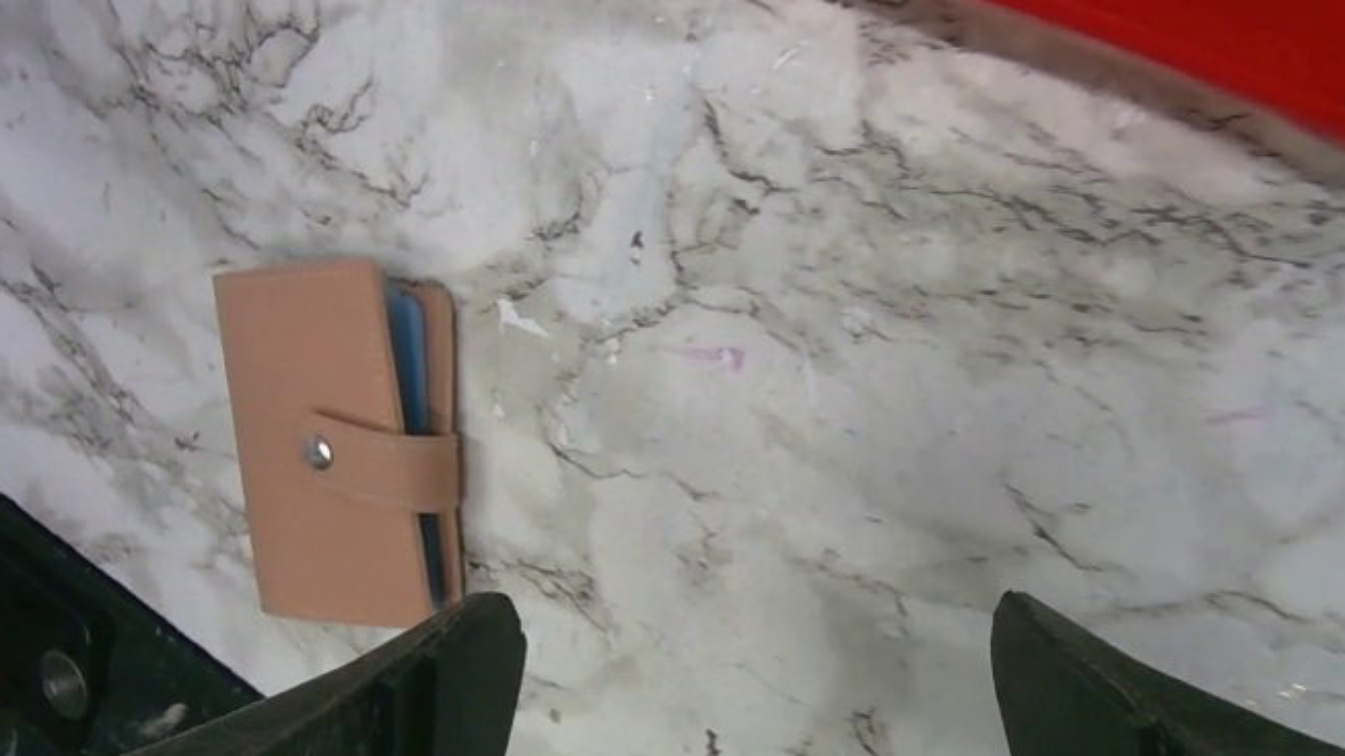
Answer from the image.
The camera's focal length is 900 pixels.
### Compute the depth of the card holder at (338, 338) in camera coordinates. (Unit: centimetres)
24.2 centimetres

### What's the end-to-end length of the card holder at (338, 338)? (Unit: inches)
4.1 inches

